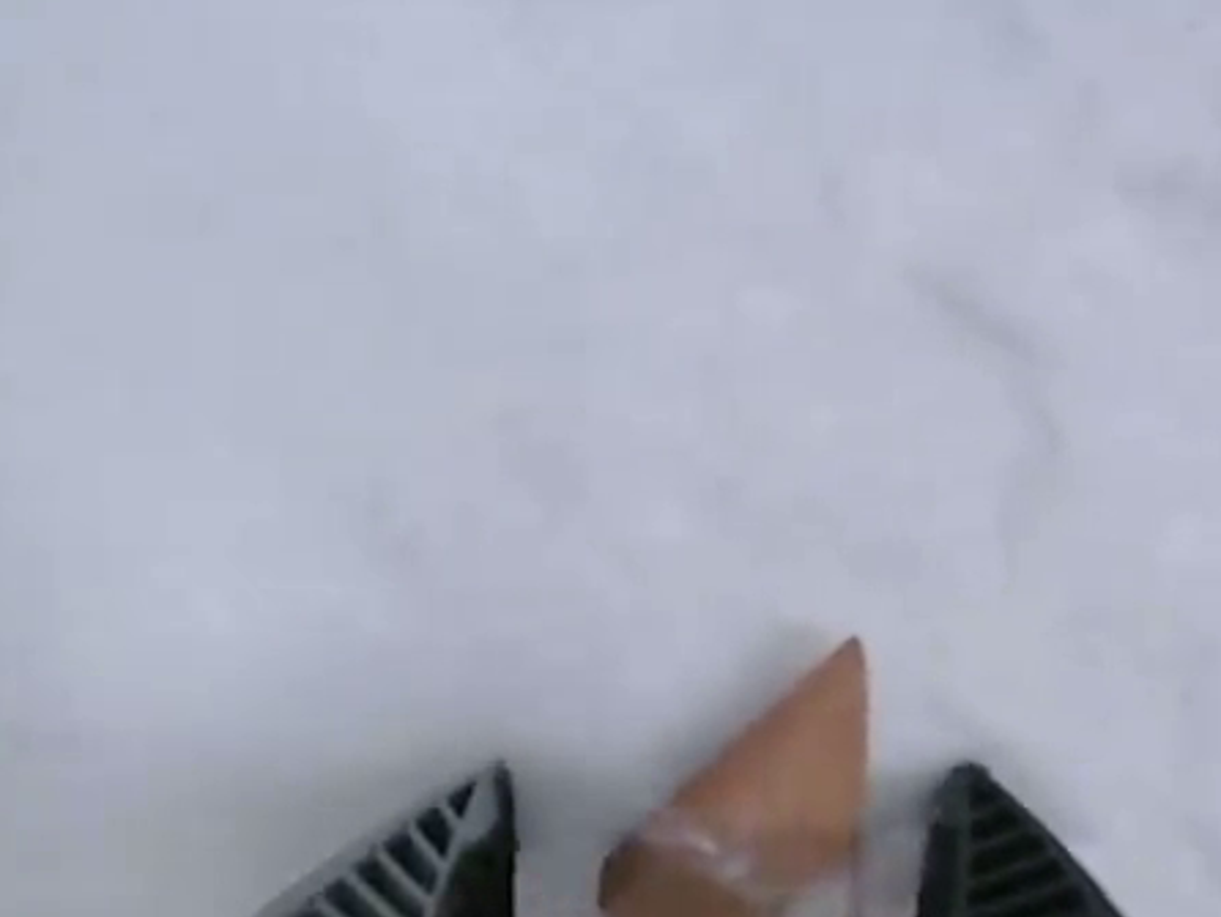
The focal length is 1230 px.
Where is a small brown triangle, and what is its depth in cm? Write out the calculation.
Pixel: (765, 863)
Endpoints: (610, 854), (867, 864)
Size in pixels = √((867 - 610)² + (864 - 854)²) = 257 px
True size ≈ 2.5 cm
Depth = focal length · true size / size in pixels = 1230 · 2.5 / 257 = 12.0 cm
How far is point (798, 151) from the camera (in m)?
0.092
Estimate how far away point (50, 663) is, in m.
0.111
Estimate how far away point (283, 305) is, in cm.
9.7
